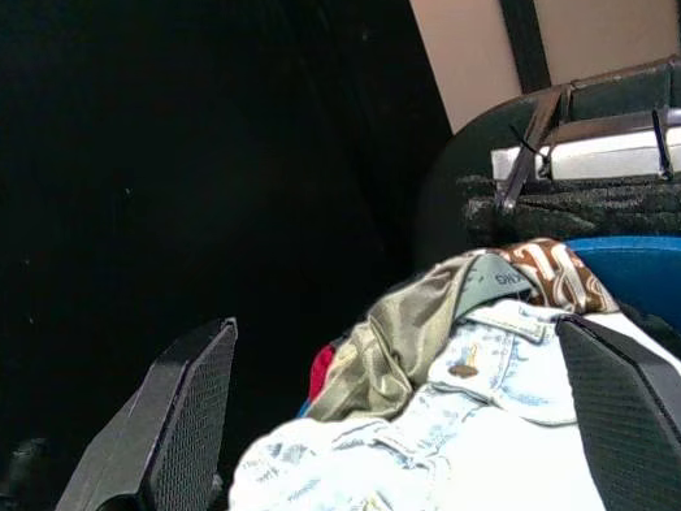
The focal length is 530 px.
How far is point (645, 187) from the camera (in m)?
0.332
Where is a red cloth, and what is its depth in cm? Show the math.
Position in the image: (322, 359)
Edge pixels: (309, 399), (327, 345)
Apparent size = √((327 − 309)² + (399 − 345)²) = 57 px
Physical size ≈ 4.5 cm
Depth = focal length × physical size / apparent size = 530 × 4.5 / 57 = 41.8 cm
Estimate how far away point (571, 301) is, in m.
0.316
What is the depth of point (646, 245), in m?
0.326
